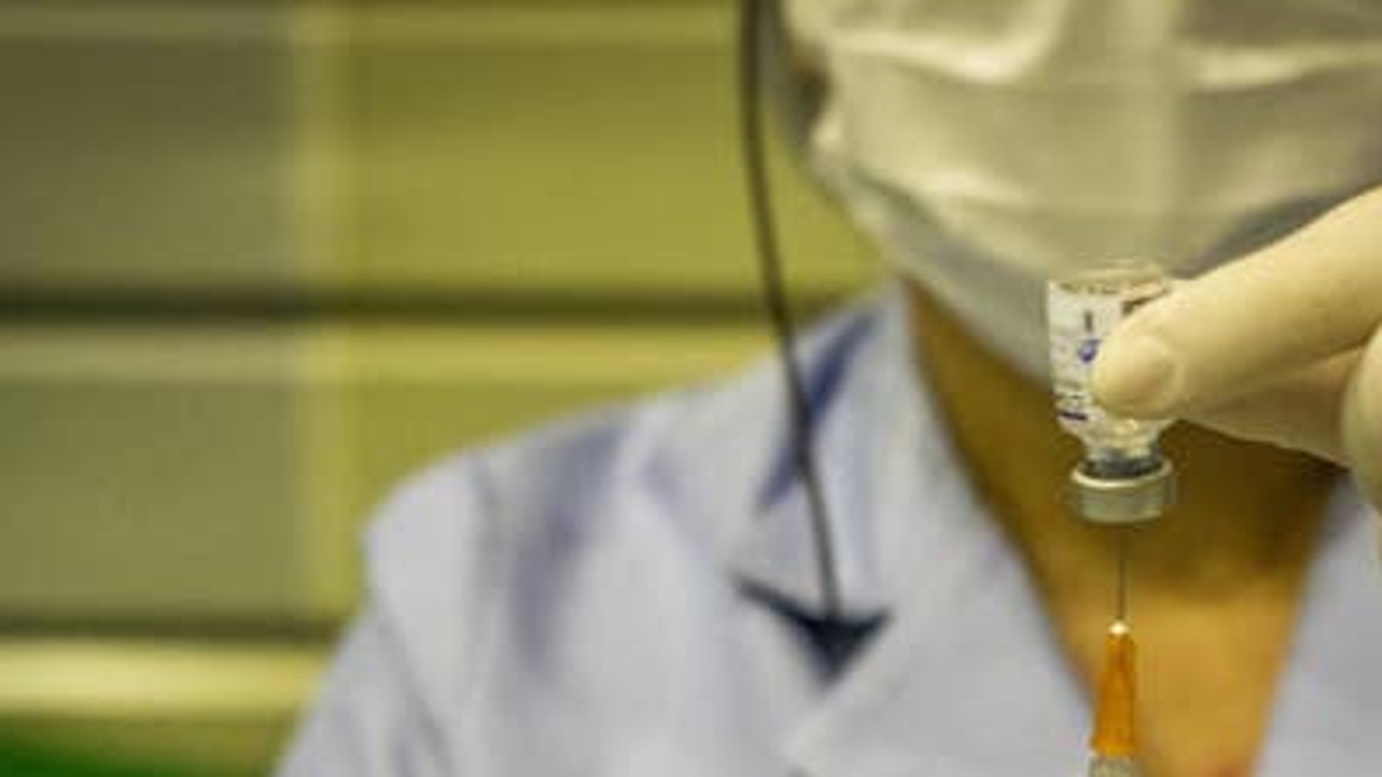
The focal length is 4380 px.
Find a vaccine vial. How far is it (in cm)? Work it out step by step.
Position in the image: (1100, 432)
Opposite edges: (1089, 271), (1121, 523)
Apparent span = √((1121 − 1089)² + (523 − 271)²) = 254 px
Physical span ≈ 4.1 cm
Depth = focal length × physical span ÷ apparent span = 4380 × 4.1 ÷ 254 = 70.7 cm
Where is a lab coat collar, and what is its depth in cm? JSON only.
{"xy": [1019, 726], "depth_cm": 90.7}
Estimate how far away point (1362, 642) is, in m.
0.920
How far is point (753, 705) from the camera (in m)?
0.931
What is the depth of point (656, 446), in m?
1.001
